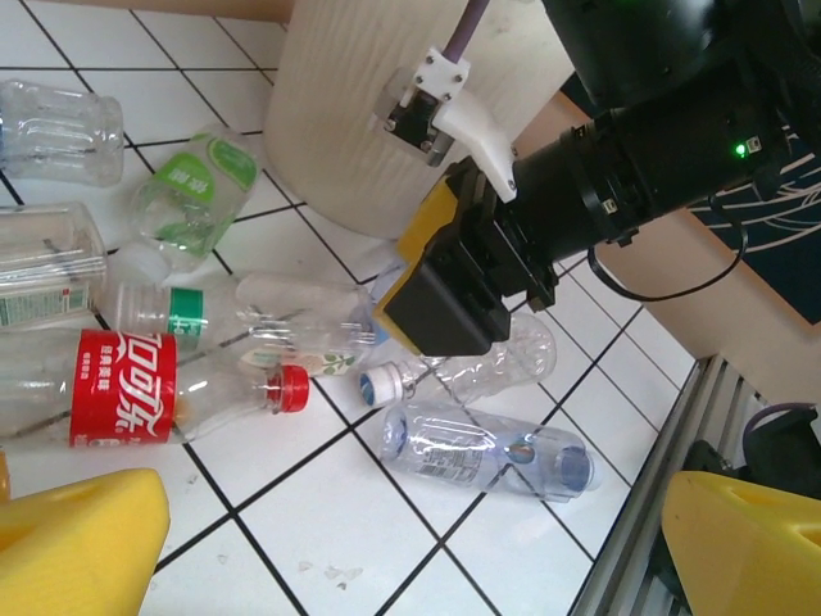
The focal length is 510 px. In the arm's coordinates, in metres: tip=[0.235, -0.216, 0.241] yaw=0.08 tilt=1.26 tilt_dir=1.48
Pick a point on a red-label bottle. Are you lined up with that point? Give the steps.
Red-label bottle: at (122, 384)
Spot straight below the gripper: below the picture
Offset right in the picture: about -0.073 m
Offset up in the picture: about 0.104 m
Picture right, in the arm's axes = (cos(yaw), sin(yaw)) = (cos(0.08), sin(0.08)) = (0.997, 0.080)
Picture up, in the arm's axes = (-sin(yaw), cos(yaw)) = (-0.080, 0.997)
Move = offset right * picture right + offset up * picture up = -0.073 * (0.997, 0.080) + 0.104 * (-0.080, 0.997) = (-0.081, 0.098) m
Target = tip + move = (0.235, -0.216) + (-0.081, 0.098) = (0.154, -0.118) m
Distance to move = sqrt((-0.081)^2 + 0.098^2) = 0.127 m
Lined up (within 0.02 m)? 0.127 >= 0.02, so no
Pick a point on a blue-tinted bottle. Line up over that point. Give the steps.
Blue-tinted bottle: at (493, 448)
Spot straight below the gripper: below the picture
Offset right in the picture: about 0.159 m
Offset up in the picture: about 0.132 m
Picture right, in the arm's axes = (cos(yaw), sin(yaw)) = (cos(0.08), sin(0.08)) = (0.997, 0.080)
Picture up, in the arm's axes = (-sin(yaw), cos(yaw)) = (-0.080, 0.997)
Move = offset right * picture right + offset up * picture up = 0.159 * (0.997, 0.080) + 0.132 * (-0.080, 0.997) = (0.148, 0.144) m
Target = tip + move = (0.235, -0.216) + (0.148, 0.144) = (0.383, -0.072) m
Distance to move = sqrt(0.148^2 + 0.144^2) = 0.206 m
Already lined up (within 0.02 m)? 0.206 >= 0.02, so no
